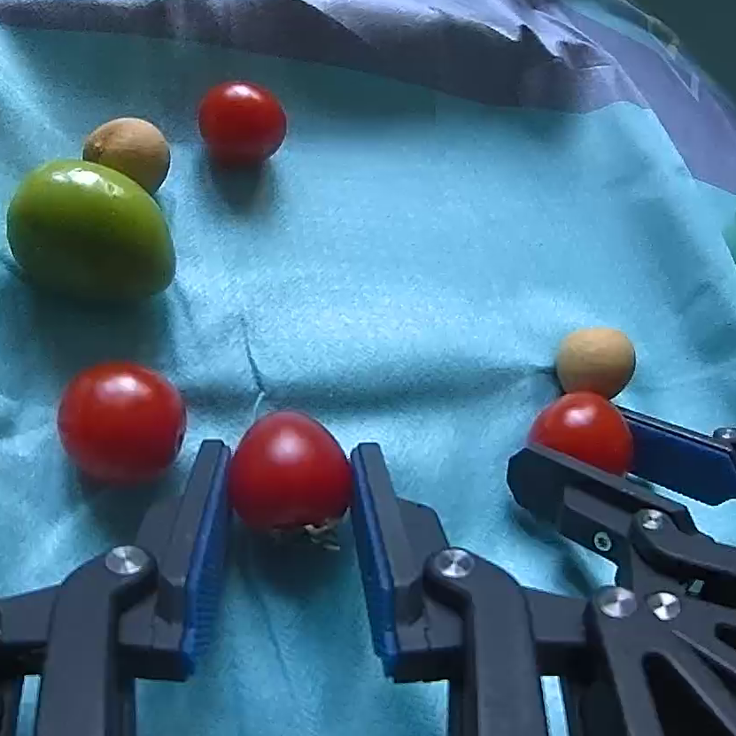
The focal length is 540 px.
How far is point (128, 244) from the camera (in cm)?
12.3
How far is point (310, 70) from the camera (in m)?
0.19
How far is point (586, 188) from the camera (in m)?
0.21
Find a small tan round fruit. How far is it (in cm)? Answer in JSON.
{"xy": [129, 145], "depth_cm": 14.0}
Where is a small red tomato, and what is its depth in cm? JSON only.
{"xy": [120, 414], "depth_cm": 10.5}
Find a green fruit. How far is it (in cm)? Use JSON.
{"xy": [85, 229], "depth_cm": 11.8}
